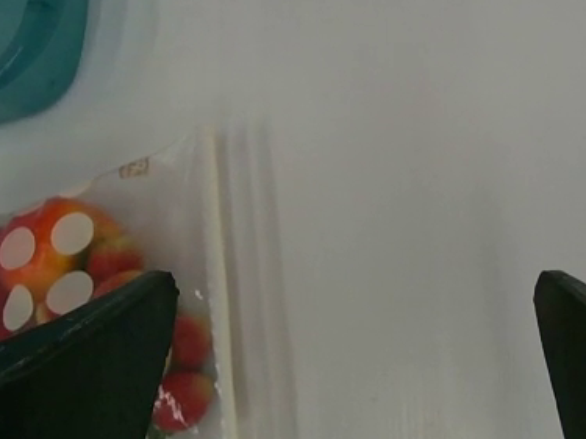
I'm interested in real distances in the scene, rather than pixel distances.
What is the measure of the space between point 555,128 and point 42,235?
348 mm

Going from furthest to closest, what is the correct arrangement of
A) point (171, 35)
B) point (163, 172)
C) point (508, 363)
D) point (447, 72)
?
1. point (171, 35)
2. point (163, 172)
3. point (447, 72)
4. point (508, 363)

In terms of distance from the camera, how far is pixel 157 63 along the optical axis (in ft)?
1.766

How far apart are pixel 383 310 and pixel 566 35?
227 mm

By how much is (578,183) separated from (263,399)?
0.250 meters

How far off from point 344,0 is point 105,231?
252 millimetres

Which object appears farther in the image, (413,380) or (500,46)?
(500,46)

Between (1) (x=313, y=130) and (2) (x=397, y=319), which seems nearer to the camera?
(2) (x=397, y=319)

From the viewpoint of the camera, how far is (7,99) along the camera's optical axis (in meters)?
0.524

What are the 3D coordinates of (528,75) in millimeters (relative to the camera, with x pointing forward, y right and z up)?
(403, 162, 99)

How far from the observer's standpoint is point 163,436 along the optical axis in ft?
1.289

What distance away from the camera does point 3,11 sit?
634mm

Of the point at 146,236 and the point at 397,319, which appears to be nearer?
the point at 397,319

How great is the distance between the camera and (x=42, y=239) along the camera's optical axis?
428mm

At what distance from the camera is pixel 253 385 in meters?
0.422

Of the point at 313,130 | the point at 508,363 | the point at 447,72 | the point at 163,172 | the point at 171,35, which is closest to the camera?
the point at 508,363

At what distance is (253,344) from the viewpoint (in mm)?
430

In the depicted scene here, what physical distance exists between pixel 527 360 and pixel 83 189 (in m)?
0.368

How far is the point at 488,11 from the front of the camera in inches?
16.85

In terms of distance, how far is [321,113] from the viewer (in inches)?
18.09

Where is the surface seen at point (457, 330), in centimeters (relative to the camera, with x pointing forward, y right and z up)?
(37.7, 10.3, -7.0)

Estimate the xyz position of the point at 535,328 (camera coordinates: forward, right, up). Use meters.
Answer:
(0.359, 0.147, -0.067)

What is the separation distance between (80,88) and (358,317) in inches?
13.19
